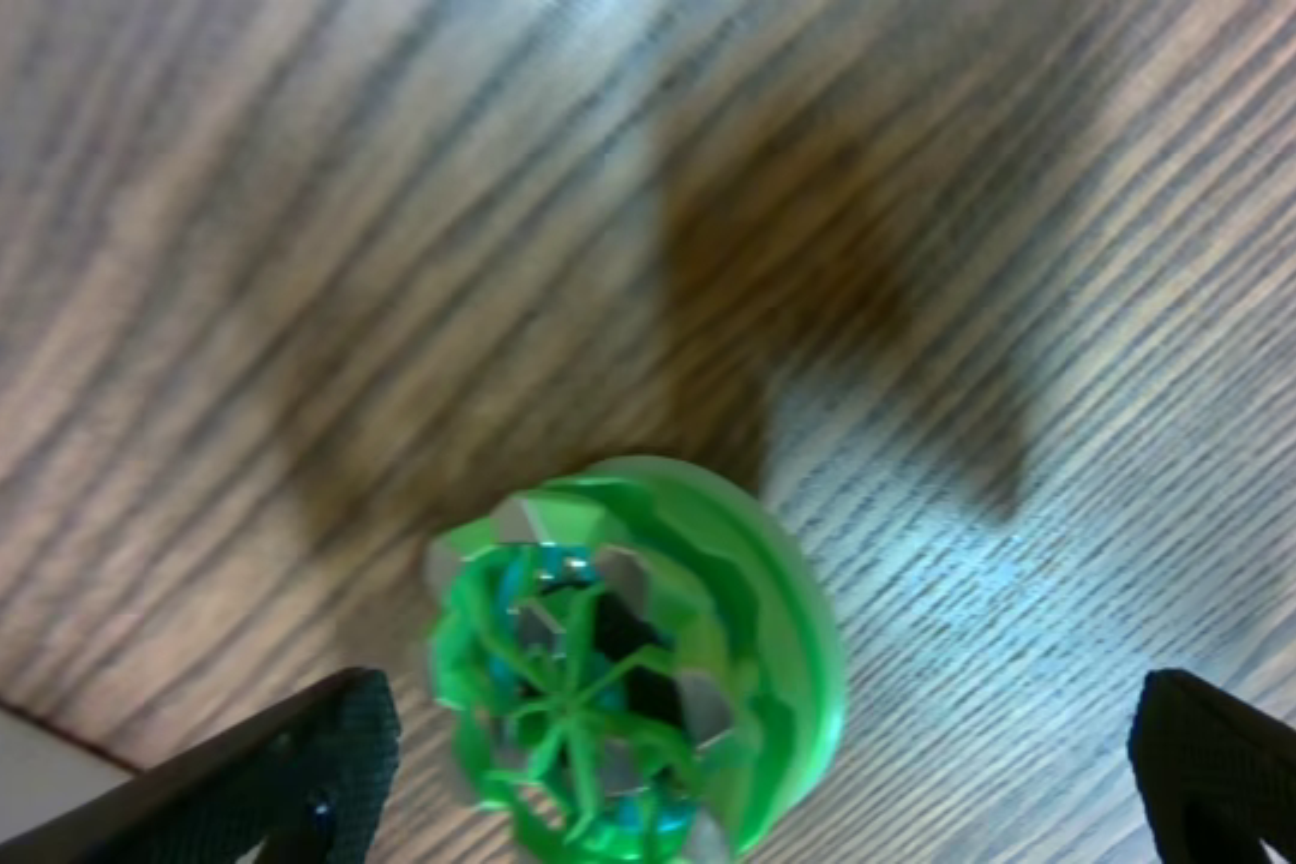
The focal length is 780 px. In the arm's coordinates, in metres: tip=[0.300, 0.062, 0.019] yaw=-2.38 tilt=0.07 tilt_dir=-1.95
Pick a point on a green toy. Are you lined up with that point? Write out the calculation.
Green toy: pixel (639, 649)
Spot straight below the gripper: (750, 714)
Gap right in the picture ≈ -0.012 m
Gap up in the picture ≈ 0.013 m
Picture right, in the arm's axes = (cos(yaw), sin(yaw)) = (cos(-2.38), sin(-2.38)) = (-0.724, -0.690)
Picture up, in the arm's axes = (-sin(yaw), cos(yaw)) = (0.690, -0.724)
Move = gap right · picture right + gap up · picture up = -0.012 · (-0.724, -0.690) + 0.013 · (0.690, -0.724) = (0.018, -0.001) m
Goal = tip + move = (0.300, 0.062) + (0.018, -0.001) = (0.318, 0.061) m
Length of the move = √(0.018² + (-0.001)²) = 0.018 m
Lined up (within 0.02 m)? 0.018 < 0.02, so yes
